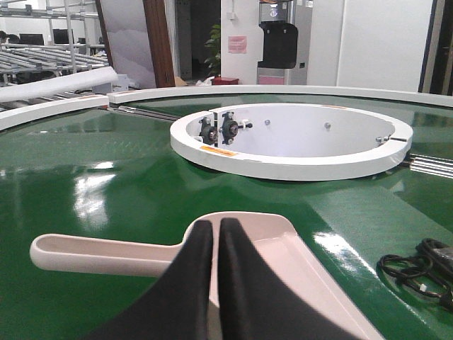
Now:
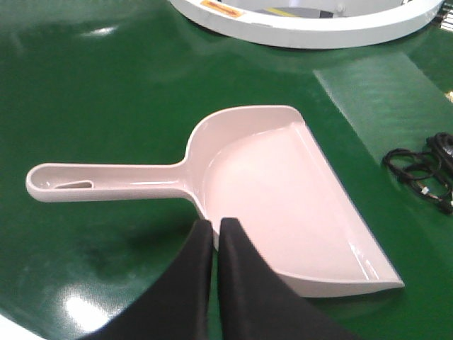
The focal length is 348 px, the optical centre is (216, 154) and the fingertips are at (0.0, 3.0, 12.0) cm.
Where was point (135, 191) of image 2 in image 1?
[134, 261]
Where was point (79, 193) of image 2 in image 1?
[79, 259]
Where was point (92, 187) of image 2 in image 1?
[91, 257]
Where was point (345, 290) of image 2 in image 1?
out of view
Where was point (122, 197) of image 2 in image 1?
[119, 269]
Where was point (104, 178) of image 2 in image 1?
[104, 254]
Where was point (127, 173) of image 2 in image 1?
[125, 252]
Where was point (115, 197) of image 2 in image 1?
[113, 268]
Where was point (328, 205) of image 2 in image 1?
[328, 303]
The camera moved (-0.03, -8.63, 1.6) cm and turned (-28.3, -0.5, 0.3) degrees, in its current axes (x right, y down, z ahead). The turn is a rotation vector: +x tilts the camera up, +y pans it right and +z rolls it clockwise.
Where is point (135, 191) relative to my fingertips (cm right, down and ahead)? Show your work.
In image 1: (134, 261)
Lens distortion: small
Corrected for the turn = (134, 261) rotated by (28.3, 0.5, -0.3) degrees = (139, 85)
Parallax in y = 85 - 191 = -106 px
Pixels from centre = 85 - 154 = -69 px
Depth = (focal length * move down - pixels from centre * move ahead) / parallax = (348 * (-8.63) - (-69) * 1.6) / (-106) = (-3003.24 - (-110.4)) / (-106) = -2892.84 / (-106) = 27.3 cm
Right of the camera = (x - centre x) * depth / focal length = (135 - 216) * 27.3 / 348 = -6.4 cm
Down from the camera = (y - centre y) * depth / focal length = (191 - 154) * 27.3 / 348 = 2.9 cm
From the fingertips = (right, down, depth) - fingertips = (-6.4, 2.9, 27.3) - (0.0, 3.0, 12.0) = (-6.4, -0.1, 15.3) cm
Between the fingers? no
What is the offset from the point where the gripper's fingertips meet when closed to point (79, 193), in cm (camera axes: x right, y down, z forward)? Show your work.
In image 1: (79, 259)
Lens distortion: small
Corrected for the turn = (79, 259) rotated by (28.3, 0.5, -0.3) degrees = (86, 84)
Parallax in y = 84 - 193 = -109 px
Pixels from centre = 84 - 154 = -70 px
Depth = (focal length * move down - pixels from centre * move ahead) / parallax = (348 * (-8.63) - (-70) * 1.6) / (-109) = (-3003.24 - (-112)) / (-109) = -2891.24 / (-109) = 26.5 cm
Right of the camera = (x - centre x) * depth / focal length = (79 - 216) * 26.5 / 348 = -10.4 cm
Down from the camera = (y - centre y) * depth / focal length = (193 - 154) * 26.5 / 348 = 3.0 cm
From the fingertips = (right, down, depth) - fingertips = (-10.4, 3.0, 26.5) - (0.0, 3.0, 12.0) = (-10.4, 0.0, 14.5) cm
Between the fingers? no
